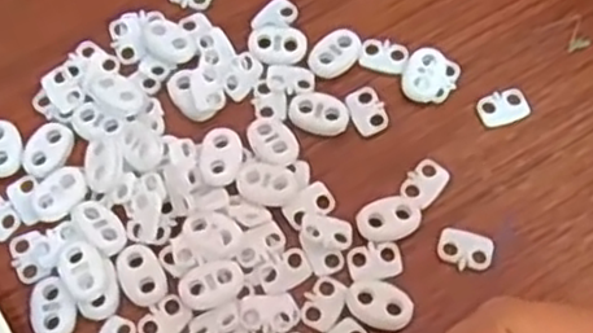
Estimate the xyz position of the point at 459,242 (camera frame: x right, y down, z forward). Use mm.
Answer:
(58, 27, 303)

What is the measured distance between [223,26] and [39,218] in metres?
0.105

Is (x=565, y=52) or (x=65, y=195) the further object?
(x=565, y=52)

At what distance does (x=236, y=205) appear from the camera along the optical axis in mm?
301

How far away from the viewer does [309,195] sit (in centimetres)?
30.8

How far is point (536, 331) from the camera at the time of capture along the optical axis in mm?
207

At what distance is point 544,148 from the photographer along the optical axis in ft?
1.049

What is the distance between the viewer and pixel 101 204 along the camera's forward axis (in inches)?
11.98

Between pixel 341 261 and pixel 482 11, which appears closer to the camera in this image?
pixel 341 261

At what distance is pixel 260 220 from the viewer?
300 mm

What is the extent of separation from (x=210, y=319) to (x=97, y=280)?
41 mm

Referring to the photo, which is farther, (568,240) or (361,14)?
(361,14)

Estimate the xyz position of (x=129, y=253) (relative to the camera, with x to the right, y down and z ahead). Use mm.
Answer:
(-59, 31, 298)

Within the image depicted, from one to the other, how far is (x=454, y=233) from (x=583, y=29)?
10.4 cm

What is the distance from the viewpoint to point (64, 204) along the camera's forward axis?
30.1 centimetres

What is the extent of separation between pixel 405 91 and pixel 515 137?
44 millimetres

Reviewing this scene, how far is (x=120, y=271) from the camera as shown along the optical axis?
0.295 m

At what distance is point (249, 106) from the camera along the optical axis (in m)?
0.324

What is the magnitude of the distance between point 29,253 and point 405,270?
0.440ft

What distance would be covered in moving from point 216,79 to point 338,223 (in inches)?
2.85

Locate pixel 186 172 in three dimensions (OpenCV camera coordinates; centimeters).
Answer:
(-4.0, 0.2, 30.5)
